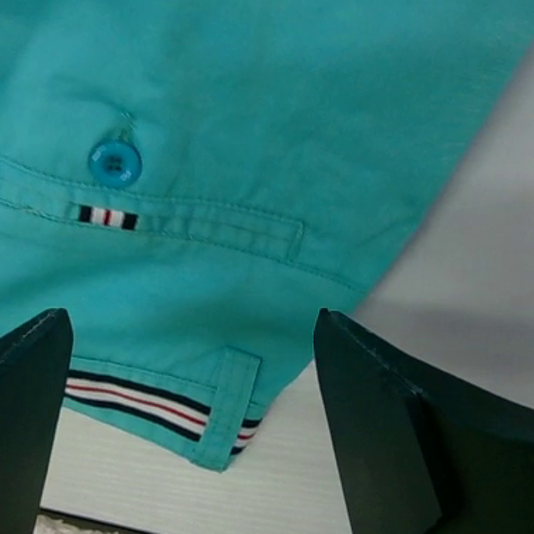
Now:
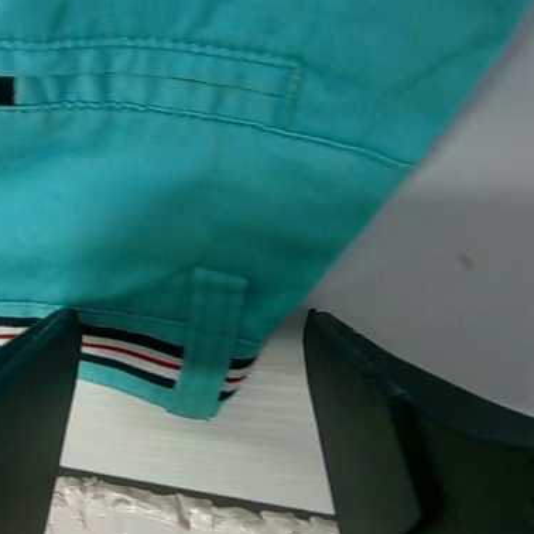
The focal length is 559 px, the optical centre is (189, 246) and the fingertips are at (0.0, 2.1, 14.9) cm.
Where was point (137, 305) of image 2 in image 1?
[181, 371]
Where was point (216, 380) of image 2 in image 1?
[231, 436]
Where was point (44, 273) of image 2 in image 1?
[124, 342]
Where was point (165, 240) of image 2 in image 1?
[210, 325]
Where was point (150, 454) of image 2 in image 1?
[168, 507]
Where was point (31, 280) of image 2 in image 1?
[114, 346]
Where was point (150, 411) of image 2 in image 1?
[175, 467]
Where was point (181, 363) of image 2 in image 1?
[207, 420]
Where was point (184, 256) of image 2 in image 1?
[219, 339]
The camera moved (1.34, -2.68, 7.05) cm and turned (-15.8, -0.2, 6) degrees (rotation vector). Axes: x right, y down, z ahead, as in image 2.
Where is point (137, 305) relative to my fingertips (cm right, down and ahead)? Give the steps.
Match in image 1: (181, 371)
Lens distortion: small
With the camera's turn undone = (181, 371) rotated by (15.8, 0.2, -6) degrees = (188, 215)
Shift in y = 215 - 305 = -90 px
Pixels from centre = 215 - 246 = -31 px
Depth = (focal length * move down - pixels from centre * move ahead) / shift = (559 * (-2.68) - (-31) * 7.05) / (-90) = (-1498.12 - (-218.55)) / (-90) = -1279.57 / (-90) = 14.2 cm
Right of the camera = (x - centre x) * depth / focal length = (137 - 189) * 14.2 / 559 = -1.3 cm
Down from the camera = (y - centre y) * depth / focal length = (305 - 246) * 14.2 / 559 = 1.5 cm
Offset = (right, down, depth) - fingertips = (-1.3, 1.5, 14.2) - (0.0, 2.1, 14.9) = (-1.3, -0.6, -0.7) cm
Between the fingers? yes
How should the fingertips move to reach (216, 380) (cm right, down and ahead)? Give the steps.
Match in image 1: (231, 436)
Lens distortion: small
With the camera's turn undone = (231, 436) rotated by (15.8, 0.2, -6) degrees = (242, 270)
Shift in y = 270 - 380 = -110 px
Pixels from centre = 270 - 246 = 24 px
Depth = (focal length * move down - pixels from centre * move ahead) / shift = (559 * (-2.68) - 24 * 7.05) / (-110) = (-1498.12 - 169.2) / (-110) = -1667.32 / (-110) = 15.2 cm
Right of the camera = (x - centre x) * depth / focal length = (216 - 189) * 15.2 / 559 = 0.7 cm
Down from the camera = (y - centre y) * depth / focal length = (380 - 246) * 15.2 / 559 = 3.6 cm
Offset = (right, down, depth) - fingertips = (0.7, 3.6, 15.2) - (0.0, 2.1, 14.9) = (0.7, 1.5, 0.3) cm
Between the fingers? maybe
